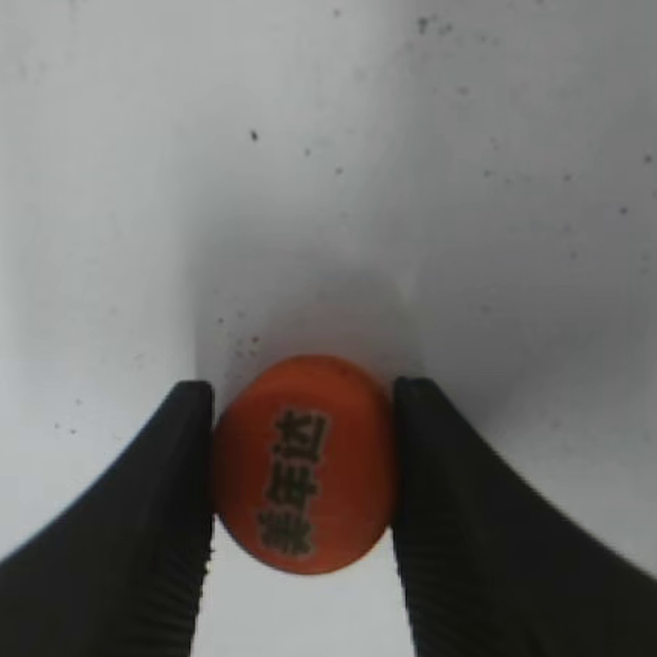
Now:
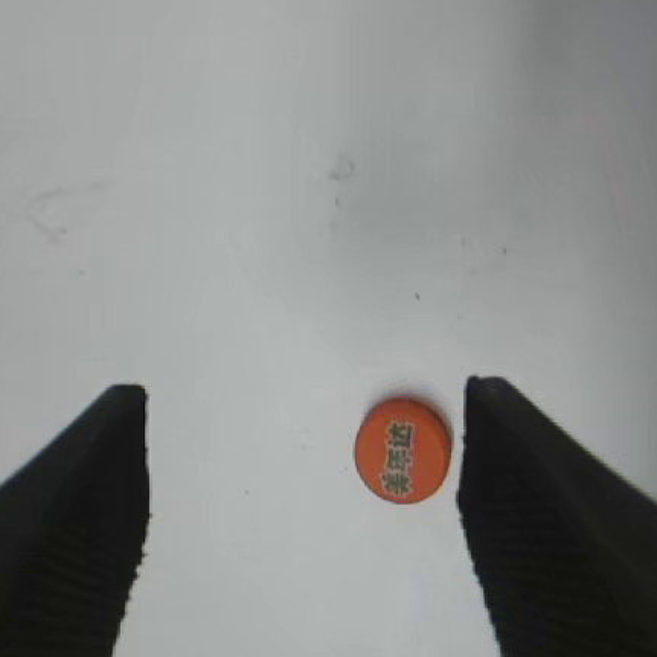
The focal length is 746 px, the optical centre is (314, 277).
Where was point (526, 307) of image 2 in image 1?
[444, 161]
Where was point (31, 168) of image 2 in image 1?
out of view
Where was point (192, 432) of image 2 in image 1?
out of view
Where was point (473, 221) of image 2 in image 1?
out of view
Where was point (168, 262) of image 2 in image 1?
out of view
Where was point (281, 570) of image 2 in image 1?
hidden
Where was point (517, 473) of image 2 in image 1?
on the gripper
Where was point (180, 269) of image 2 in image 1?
out of view
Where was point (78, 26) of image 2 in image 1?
out of view
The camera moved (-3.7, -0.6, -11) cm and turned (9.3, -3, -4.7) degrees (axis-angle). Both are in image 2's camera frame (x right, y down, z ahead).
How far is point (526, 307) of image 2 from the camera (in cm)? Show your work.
Match in image 1: (444, 161)
Lens distortion: small
Without the rotation = (444, 161) rotated by (-9.3, 3, 4.7) degrees = (487, 295)
Parallax in x = 487 − 526 = -39 px
Pixels from centre = 487 − 314 = 173 px
Depth = (focal length × move right − pixels from centre × move ahead) ÷ parallax = (746 × (-3.7) − 173 × (-11)) ÷ (-39) = (-2760.2 − (-1903)) ÷ (-39) = -857.2 ÷ (-39) = 22.0 cm
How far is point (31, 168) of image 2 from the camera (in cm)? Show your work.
Match in image 1: out of view, so can't triangulate
Depth by eye ≈ 26.3 cm
